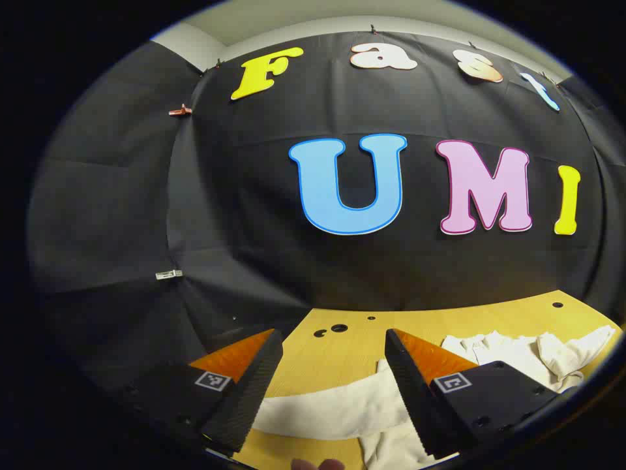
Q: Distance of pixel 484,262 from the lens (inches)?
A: About 18.9 inches
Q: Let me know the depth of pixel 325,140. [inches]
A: About 21.7 inches
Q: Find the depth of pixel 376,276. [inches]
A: About 24.4 inches
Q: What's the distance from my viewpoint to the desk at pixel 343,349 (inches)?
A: About 18.8 inches
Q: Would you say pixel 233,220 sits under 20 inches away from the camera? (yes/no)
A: No
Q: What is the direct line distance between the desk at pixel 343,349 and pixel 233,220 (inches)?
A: About 23.0 inches
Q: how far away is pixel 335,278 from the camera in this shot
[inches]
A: About 26.2 inches
